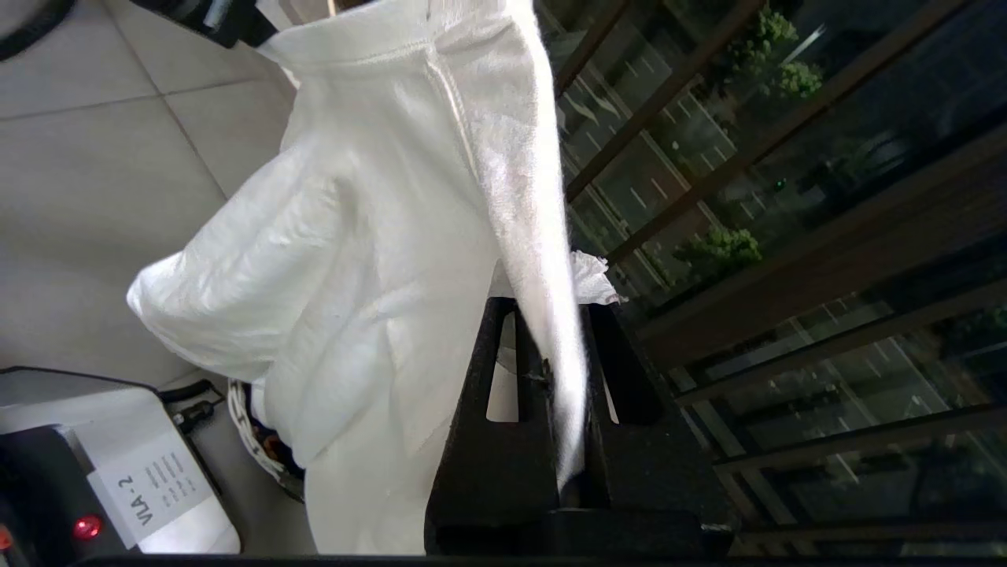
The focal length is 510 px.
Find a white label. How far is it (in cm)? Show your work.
Position in the image: (155, 485)
Endpoints: (130, 450), (171, 520)
Size in the image = sqrt((171 - 130)**2 + (520 - 450)**2) = 81 px
True size ~ 9.2 cm
Distance = focal length * true size / size in the image = 510 * 9.2 / 81 = 57.9 cm
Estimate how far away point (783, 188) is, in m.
0.651
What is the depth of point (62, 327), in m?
0.768
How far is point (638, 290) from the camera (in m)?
0.857
